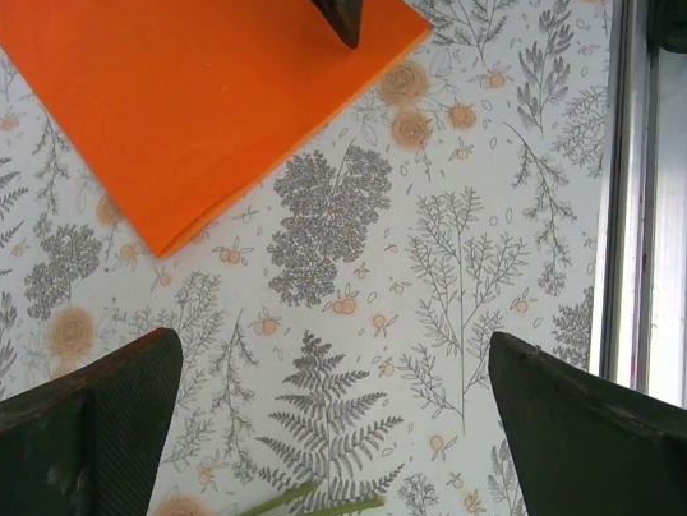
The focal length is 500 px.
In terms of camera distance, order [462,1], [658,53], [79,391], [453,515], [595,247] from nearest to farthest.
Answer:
[79,391] < [453,515] < [595,247] < [658,53] < [462,1]

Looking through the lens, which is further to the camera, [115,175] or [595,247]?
[115,175]

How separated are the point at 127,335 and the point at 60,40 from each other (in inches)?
11.44

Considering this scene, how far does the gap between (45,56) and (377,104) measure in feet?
1.040

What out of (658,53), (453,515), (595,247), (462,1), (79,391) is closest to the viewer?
(79,391)

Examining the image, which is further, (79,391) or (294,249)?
(294,249)

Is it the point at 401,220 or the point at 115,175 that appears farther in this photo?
the point at 115,175

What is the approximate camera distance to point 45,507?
78 millimetres

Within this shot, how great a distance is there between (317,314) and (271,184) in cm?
10.9

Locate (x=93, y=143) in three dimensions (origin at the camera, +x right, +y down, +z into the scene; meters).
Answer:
(-0.215, -0.098, 0.426)

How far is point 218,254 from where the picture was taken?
38.3 centimetres

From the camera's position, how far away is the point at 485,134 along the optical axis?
1.223ft

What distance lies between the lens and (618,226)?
0.342m

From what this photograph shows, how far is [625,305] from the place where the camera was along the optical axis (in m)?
0.329

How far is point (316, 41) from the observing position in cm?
41.5

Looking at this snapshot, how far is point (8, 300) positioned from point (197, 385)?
18.6 cm

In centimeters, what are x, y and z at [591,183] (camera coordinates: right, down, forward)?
(17.2, -5.1, 35.2)

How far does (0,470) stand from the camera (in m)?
0.068

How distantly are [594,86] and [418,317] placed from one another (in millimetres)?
211

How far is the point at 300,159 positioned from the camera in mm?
392

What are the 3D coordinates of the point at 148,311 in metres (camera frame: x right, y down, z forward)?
(-0.151, 0.041, 0.380)

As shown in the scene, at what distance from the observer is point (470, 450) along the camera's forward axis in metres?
0.321

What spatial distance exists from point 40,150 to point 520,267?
41.2 cm
